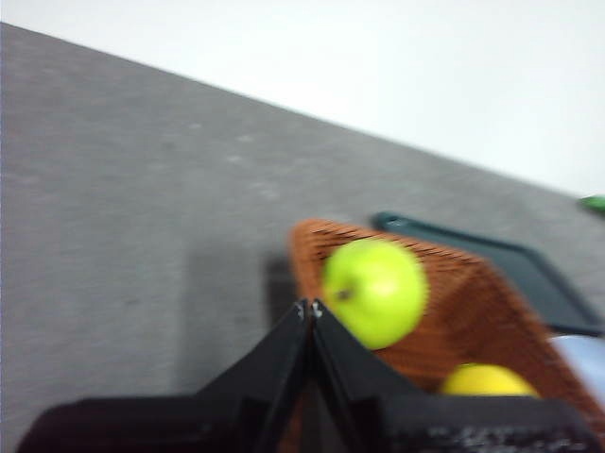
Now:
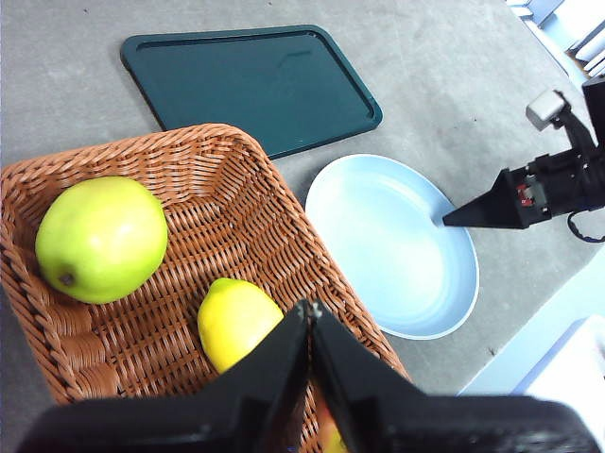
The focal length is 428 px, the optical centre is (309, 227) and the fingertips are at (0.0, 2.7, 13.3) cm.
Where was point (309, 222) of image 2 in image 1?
[555, 348]
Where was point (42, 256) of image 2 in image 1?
[330, 268]
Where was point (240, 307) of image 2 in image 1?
[496, 384]
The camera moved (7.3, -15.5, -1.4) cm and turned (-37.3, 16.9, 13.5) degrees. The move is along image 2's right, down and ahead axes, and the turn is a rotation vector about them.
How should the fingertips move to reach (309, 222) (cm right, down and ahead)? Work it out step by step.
In image 1: (555, 348)
Lens distortion: small
With the camera's turn undone = (555, 348) rotated by (37.3, -16.9, -13.5) degrees = (403, 16)
Parallax in y = 16 - 222 = -206 px
Pixels from centre = 16 - 227 = -211 px
Depth = (focal length * move down - pixels from centre * move ahead) / parallax = (428 * (-15.5) - (-211) * (-1.4)) / (-206) = (-6634 - 295.4) / (-206) = -6929.4 / (-206) = 33.6 cm
Right of the camera = (x - centre x) * depth / focal length = (309 - 309) * 33.6 / 428 = 0.0 cm
Down from the camera = (y - centre y) * depth / focal length = (222 - 227) * 33.6 / 428 = -0.4 cm
Offset = (right, down, depth) - fingertips = (0.0, -0.4, 33.6) - (0.0, 2.7, 13.3) = (0.0, -3.1, 20.3) cm
Is that point where the fingertips would close? no
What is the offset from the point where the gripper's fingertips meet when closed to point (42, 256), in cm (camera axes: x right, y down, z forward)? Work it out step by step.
In image 1: (330, 268)
Lens distortion: small
With the camera's turn undone = (330, 268) rotated by (37.3, -16.9, -13.5) degrees = (162, -32)
Parallax in y = -32 - 256 = -288 px
Pixels from centre = -32 - 227 = -259 px
Depth = (focal length * move down - pixels from centre * move ahead) / parallax = (428 * (-15.5) - (-259) * (-1.4)) / (-288) = (-6634 - 362.6) / (-288) = -6996.6 / (-288) = 24.3 cm
Right of the camera = (x - centre x) * depth / focal length = (42 - 309) * 24.3 / 428 = -15.2 cm
Down from the camera = (y - centre y) * depth / focal length = (256 - 227) * 24.3 / 428 = 1.6 cm
Offset = (right, down, depth) - fingertips = (-15.2, 1.6, 24.3) - (0.0, 2.7, 13.3) = (-15.2, -1.1, 11.0) cm
Is that point where the fingertips would close? no
